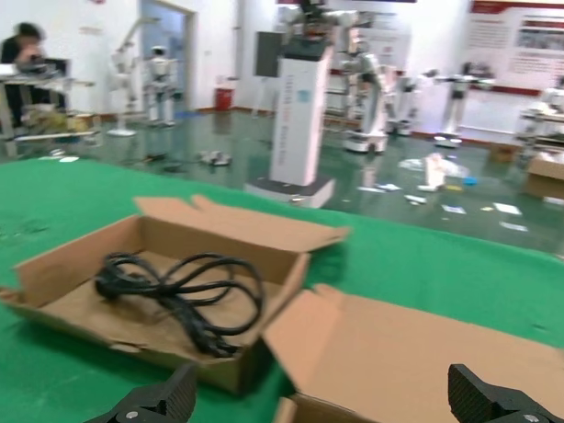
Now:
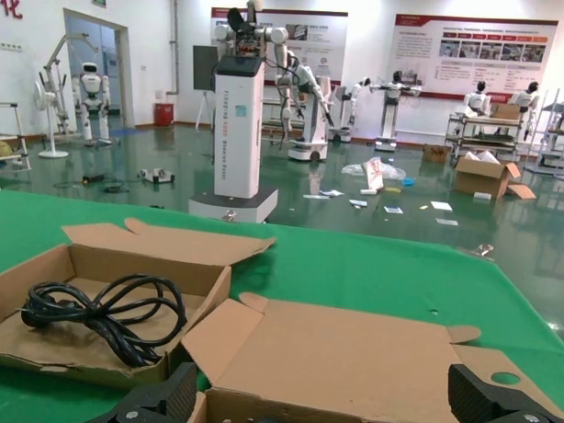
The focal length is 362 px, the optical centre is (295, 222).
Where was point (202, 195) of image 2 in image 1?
[257, 180]
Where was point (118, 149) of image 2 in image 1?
[179, 131]
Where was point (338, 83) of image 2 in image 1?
[401, 73]
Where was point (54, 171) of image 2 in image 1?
[121, 149]
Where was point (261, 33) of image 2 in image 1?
[328, 16]
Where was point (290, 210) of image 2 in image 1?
[343, 201]
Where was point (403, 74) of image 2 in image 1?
[473, 65]
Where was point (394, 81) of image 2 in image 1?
[462, 73]
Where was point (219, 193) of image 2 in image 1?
[276, 179]
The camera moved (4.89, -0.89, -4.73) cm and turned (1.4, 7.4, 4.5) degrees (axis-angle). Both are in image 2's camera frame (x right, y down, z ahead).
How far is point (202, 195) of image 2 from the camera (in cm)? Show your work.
In image 1: (257, 180)
Lens distortion: small
Without the rotation = (257, 180) rotated by (-1.4, -7.4, -4.5) degrees = (206, 193)
Shift in x = 206 − 202 = 4 px, too small to triangulate
Depth by eye ≈ 266.5 cm
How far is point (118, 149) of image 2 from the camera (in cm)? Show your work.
In image 1: (179, 131)
Lens distortion: small
Without the rotation = (179, 131) rotated by (-1.4, -7.4, -4.5) degrees = (119, 147)
Shift in y = 147 − 149 = -2 px, too small to triangulate
Depth by eye ≈ 546.3 cm
